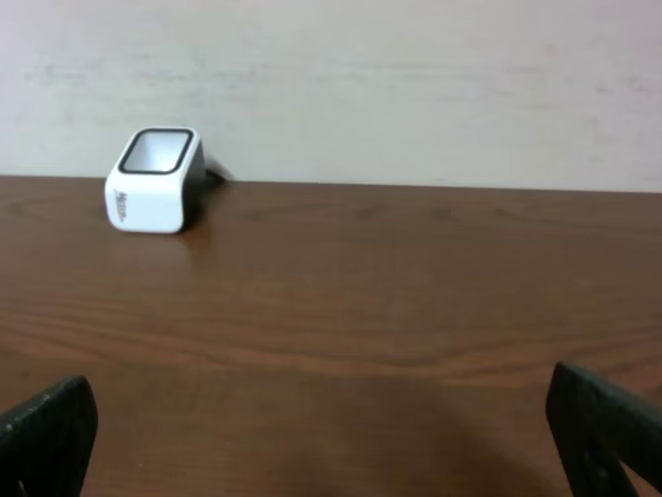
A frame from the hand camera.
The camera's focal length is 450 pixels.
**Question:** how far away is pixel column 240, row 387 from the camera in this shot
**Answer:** 31.1 cm

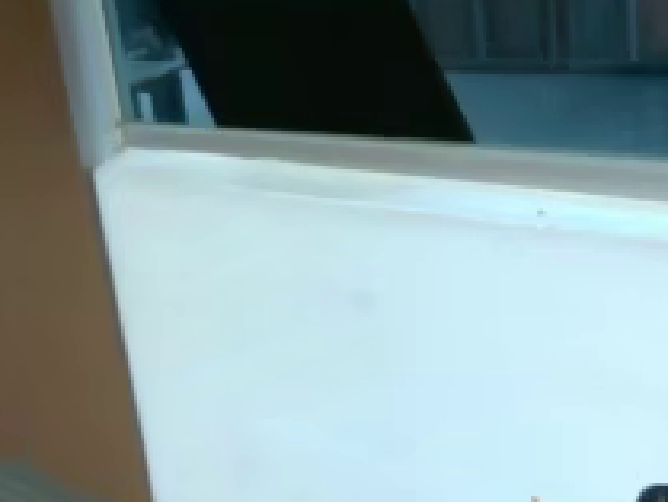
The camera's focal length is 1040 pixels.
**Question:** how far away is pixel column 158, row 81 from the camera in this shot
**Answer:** 76.9 cm

